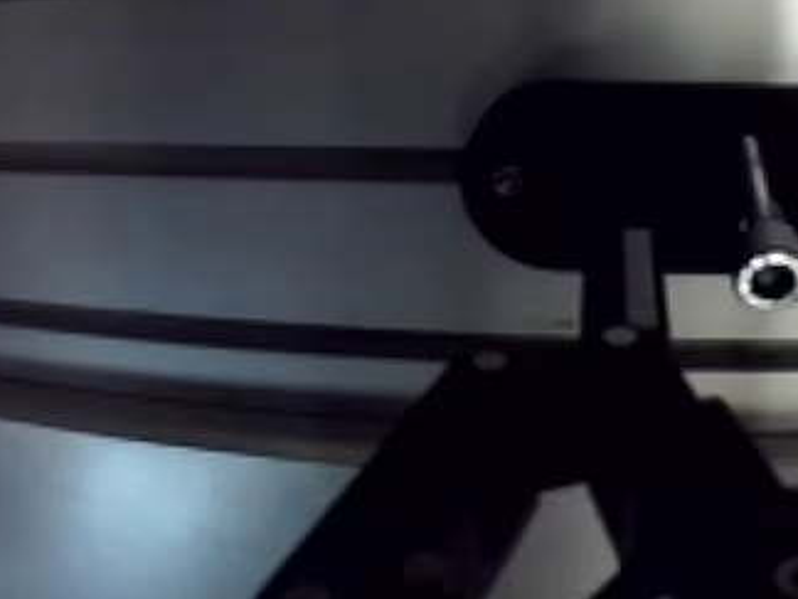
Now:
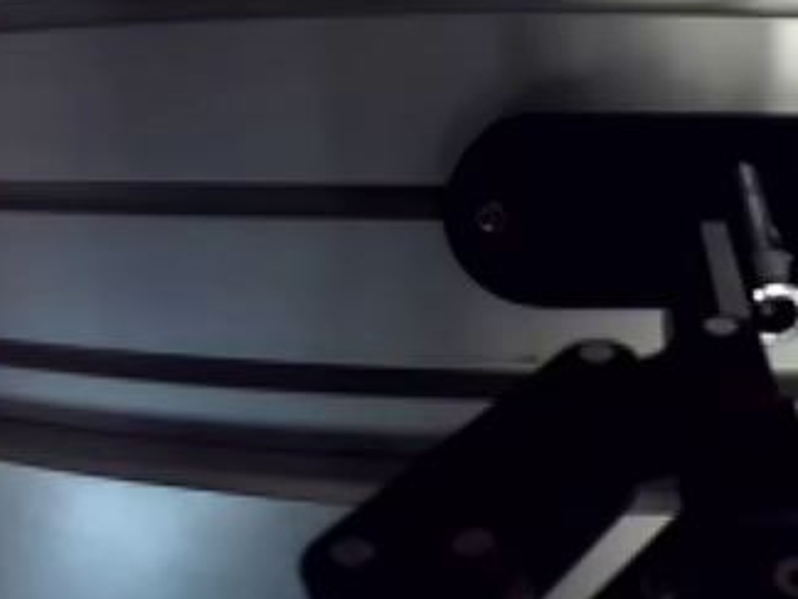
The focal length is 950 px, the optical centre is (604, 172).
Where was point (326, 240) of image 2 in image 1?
[341, 205]
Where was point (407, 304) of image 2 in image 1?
[420, 269]
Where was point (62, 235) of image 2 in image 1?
[82, 198]
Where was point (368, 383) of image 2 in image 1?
[380, 347]
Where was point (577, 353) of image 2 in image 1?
on the gripper
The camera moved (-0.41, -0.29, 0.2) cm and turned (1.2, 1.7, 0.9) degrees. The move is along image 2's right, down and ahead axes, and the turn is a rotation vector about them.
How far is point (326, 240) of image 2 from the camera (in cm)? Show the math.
In image 1: (341, 205)
Lens distortion: too large to triangulate
Estimated depth ≈ 22.8 cm
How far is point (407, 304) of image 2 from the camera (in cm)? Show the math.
In image 1: (420, 269)
Lens distortion: small
Corrected for the turn = (420, 269) rotated by (-1.2, -1.7, -0.9) degrees = (392, 293)
Shift in x = 392 - 407 = -15 px
Pixels from centre = 392 - 604 = -212 px
Depth = (focal length * move right - pixels from centre * move ahead) / shift = (950 * (-0.41) - (-212) * 0.2) / (-15) = (-389.5 - (-42.4)) / (-15) = -347.1 / (-15) = 23.1 cm
